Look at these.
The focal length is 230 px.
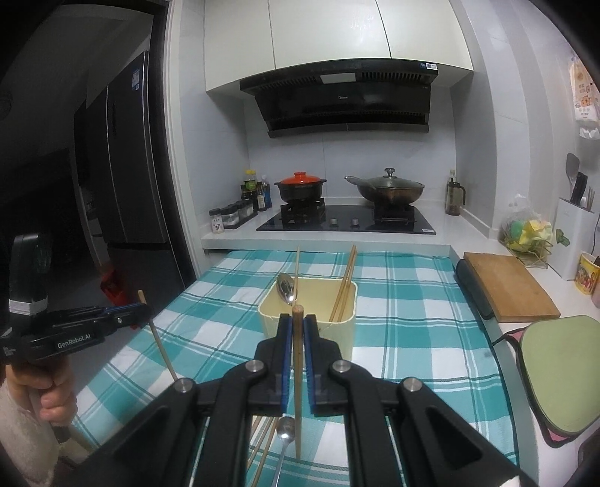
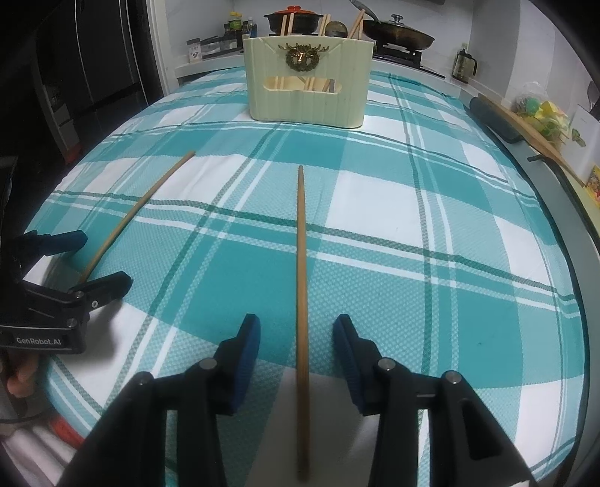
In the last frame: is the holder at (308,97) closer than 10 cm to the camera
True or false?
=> False
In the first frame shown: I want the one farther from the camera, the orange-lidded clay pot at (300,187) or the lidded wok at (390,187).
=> The orange-lidded clay pot
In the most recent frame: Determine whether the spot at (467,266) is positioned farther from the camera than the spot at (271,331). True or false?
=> True
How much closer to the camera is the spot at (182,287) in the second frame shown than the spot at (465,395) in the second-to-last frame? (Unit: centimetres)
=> 12.8 cm
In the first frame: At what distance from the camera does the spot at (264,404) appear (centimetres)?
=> 6.5 cm
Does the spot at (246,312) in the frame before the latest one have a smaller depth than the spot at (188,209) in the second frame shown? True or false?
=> False
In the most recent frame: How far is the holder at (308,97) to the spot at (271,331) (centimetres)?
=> 26.6 cm
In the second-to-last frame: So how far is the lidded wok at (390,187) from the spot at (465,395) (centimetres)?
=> 76.8 cm
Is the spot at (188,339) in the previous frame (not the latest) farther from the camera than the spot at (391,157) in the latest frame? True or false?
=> True
